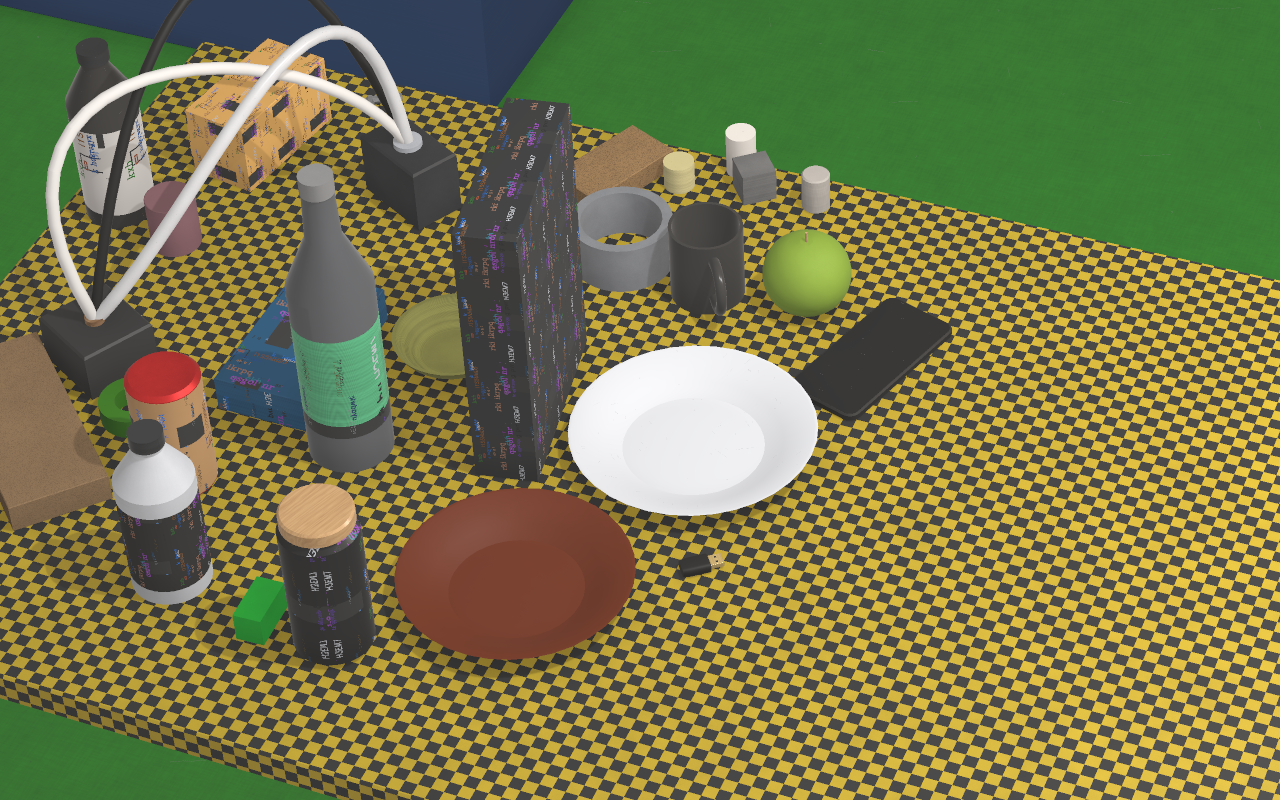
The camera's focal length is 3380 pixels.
(1) How far away from the viewer does the box seen at (520, 288) sit? No need to be exact. Reply in plain English.
Solution: 9 ft, roughly.
(2) Looking at this photo, what's the depth of the cylinder seen at (679, 172)? No need to be exact. Reply in plain English.
Solution: Around 10 ft.
(3) Is pixel (398, 153) farther from the camera than pixel (398, 72), or is it the other way around? Reply in plain English.
Solution: My answer is pixel (398, 72).
